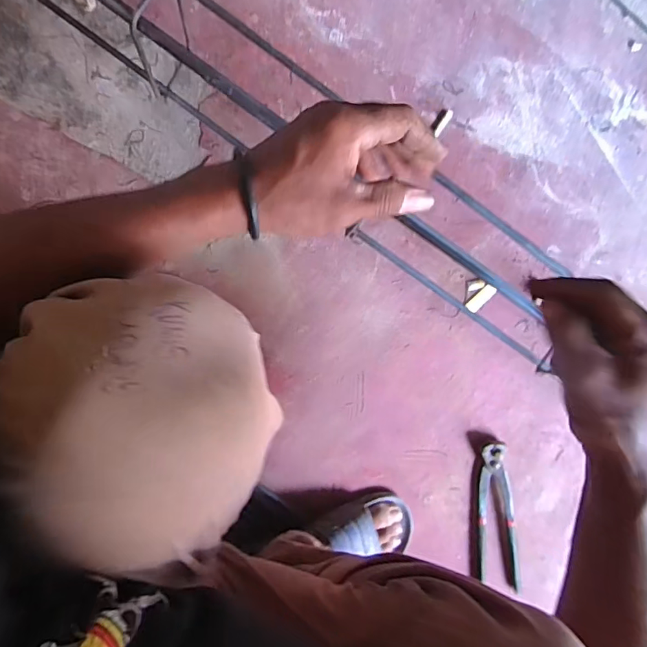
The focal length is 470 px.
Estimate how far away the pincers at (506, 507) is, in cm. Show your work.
Opposite edges: (500, 441), (513, 589)
Real size ≈ 20.1 cm
Apparent size = sqrt((513 - 500)^2 + (589 - 441)^2) = 149 px
Depth = focal length * real size / apparent size = 470 * 20.1 / 149 = 63.4 cm
